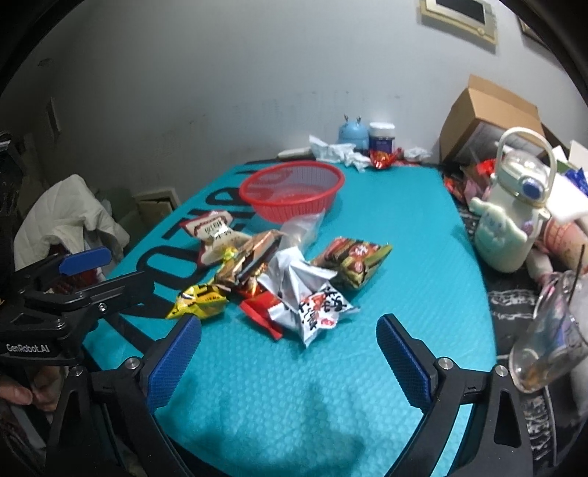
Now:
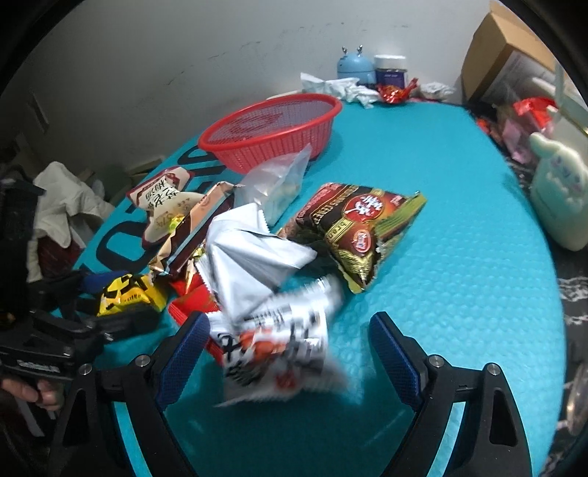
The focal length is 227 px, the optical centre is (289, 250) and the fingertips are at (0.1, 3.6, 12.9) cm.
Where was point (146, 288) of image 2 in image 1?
[220, 293]
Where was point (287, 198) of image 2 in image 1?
[308, 243]
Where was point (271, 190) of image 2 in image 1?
[303, 238]
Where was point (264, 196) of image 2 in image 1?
[299, 241]
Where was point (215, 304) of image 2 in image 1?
[279, 300]
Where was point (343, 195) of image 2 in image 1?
[348, 244]
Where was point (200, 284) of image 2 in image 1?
[264, 290]
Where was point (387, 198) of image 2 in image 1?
[370, 246]
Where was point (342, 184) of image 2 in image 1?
[347, 238]
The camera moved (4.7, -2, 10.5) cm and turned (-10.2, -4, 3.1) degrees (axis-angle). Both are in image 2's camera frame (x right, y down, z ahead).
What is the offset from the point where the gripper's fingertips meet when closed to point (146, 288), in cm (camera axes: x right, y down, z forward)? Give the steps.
In image 1: (220, 293)
Lens distortion: too large to triangulate
Estimated depth ≈ 14.1 cm
Right of the camera ≈ -10.5 cm
Down from the camera ≈ 2.8 cm
From the fingertips = (right, down, depth) - fingertips = (-10.5, 2.8, 14.1) - (0.1, 3.6, 12.9) = (-10.6, -0.8, 1.2) cm
If I closed now, would that point be between the fingertips? no
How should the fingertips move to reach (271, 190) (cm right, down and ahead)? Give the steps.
In image 1: (303, 238)
Lens distortion: small
Corrected for the turn = (303, 238) rotated by (10.2, 4, -3.1) degrees = (318, 195)
Shift in x = 318 - 271 = 47 px
Pixels from centre = 318 - 289 = 29 px
Depth = (focal length × move right - pixels from centre × move ahead) / shift = (227 × 4.7 - 29 × 10.5) / 47 = (1066.9 - 304.5) / 47 = 762.4 / 47 = 16.2 cm
Right of the camera = (x - centre x) × depth / focal length = (271 - 289) × 16.2 / 227 = -1.3 cm
Down from the camera = (y - centre y) × depth / focal length = (190 - 250) × 16.2 / 227 = -4.3 cm
From the fingertips = (right, down, depth) - fingertips = (-1.3, -4.3, 16.2) - (0.1, 3.6, 12.9) = (-1.4, -7.9, 3.3) cm
If I closed now, would that point be between the fingertips? no
